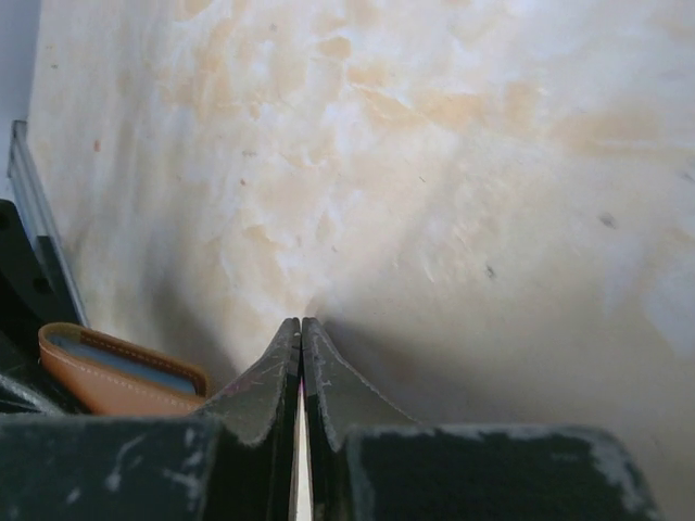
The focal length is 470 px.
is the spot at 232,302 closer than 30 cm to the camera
Yes.
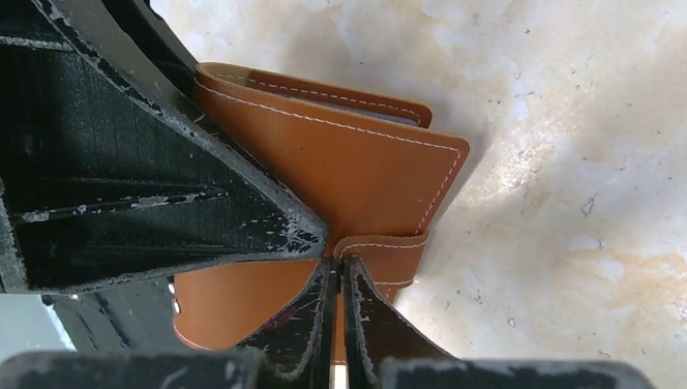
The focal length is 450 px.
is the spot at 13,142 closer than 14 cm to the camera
Yes.
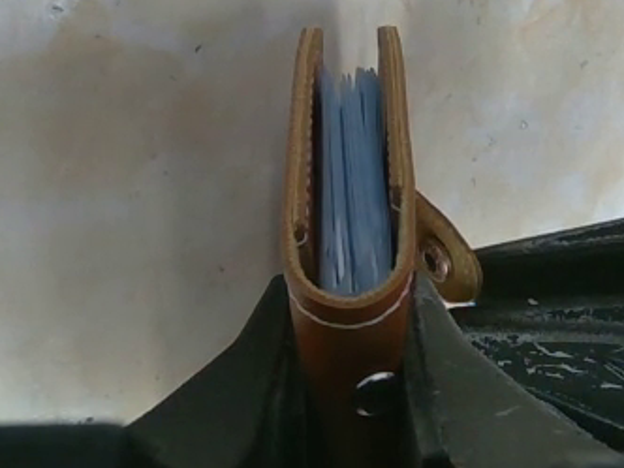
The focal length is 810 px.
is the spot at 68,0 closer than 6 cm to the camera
No.
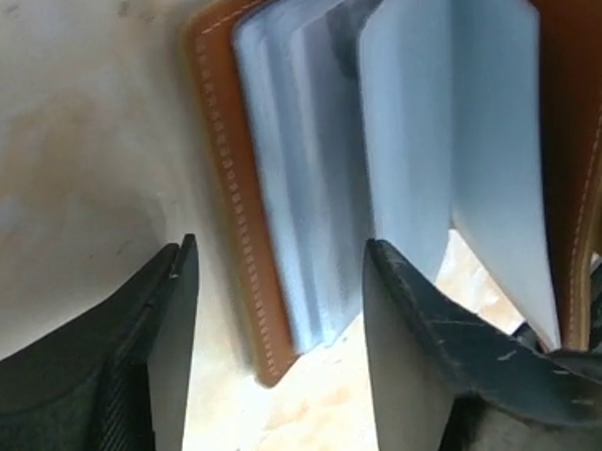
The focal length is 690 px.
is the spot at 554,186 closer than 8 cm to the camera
No.
